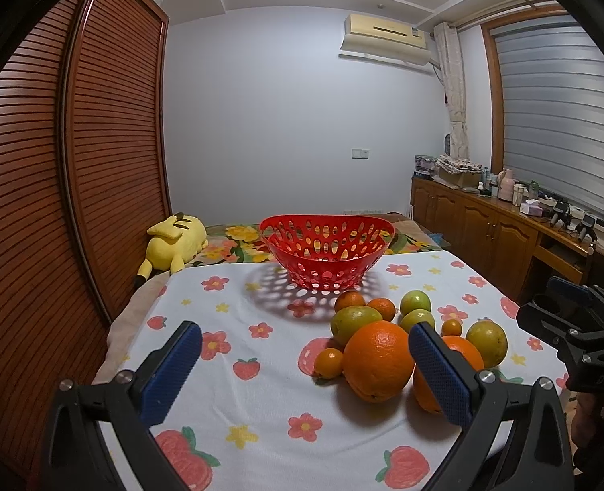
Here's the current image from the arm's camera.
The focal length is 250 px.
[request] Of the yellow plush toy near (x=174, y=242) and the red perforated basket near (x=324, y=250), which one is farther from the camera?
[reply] the yellow plush toy
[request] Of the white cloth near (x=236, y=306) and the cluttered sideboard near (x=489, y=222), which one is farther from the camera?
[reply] the cluttered sideboard
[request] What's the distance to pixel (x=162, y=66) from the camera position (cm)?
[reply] 93.2 cm
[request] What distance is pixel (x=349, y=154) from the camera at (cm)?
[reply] 218.5 cm
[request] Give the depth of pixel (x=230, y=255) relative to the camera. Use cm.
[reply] 121.3 cm
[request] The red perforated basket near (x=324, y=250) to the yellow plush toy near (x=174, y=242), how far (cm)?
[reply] 72.8 cm
